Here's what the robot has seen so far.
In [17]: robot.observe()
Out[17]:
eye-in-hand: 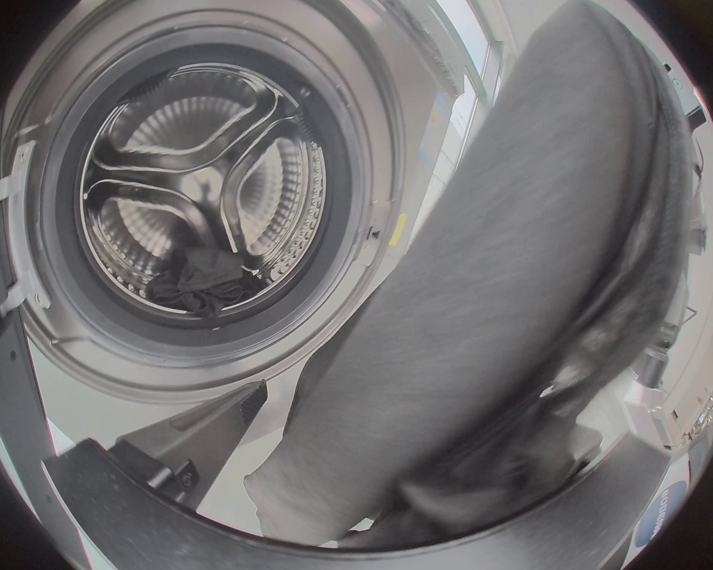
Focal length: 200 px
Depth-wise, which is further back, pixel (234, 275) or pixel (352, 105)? Pixel (234, 275)
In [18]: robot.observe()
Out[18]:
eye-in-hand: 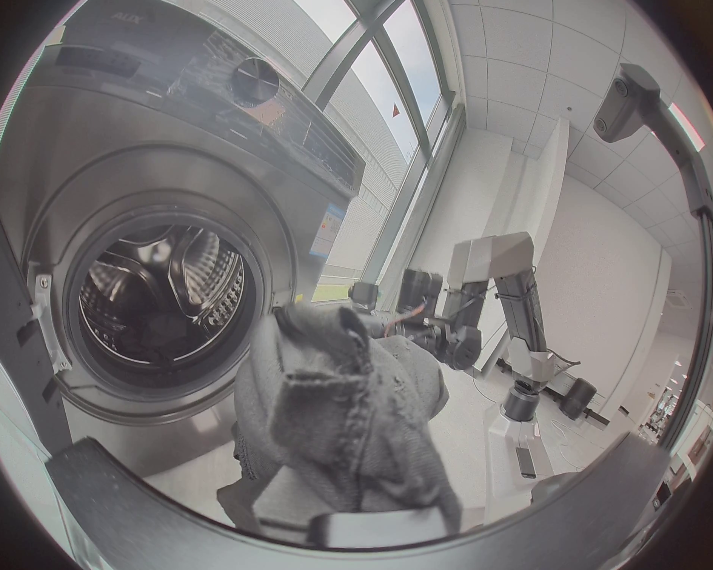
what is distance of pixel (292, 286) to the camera 0.396 metres
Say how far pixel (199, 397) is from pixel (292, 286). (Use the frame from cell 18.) 0.303 metres
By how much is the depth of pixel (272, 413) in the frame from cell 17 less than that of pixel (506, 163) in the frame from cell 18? 1.512 metres
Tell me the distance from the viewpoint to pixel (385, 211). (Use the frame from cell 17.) 0.266 metres
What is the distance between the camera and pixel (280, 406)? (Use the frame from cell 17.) 0.324 metres
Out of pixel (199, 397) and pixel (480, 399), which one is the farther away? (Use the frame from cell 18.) Pixel (480, 399)
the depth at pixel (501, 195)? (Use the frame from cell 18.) 1.936 metres
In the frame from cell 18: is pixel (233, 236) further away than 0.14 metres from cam Yes
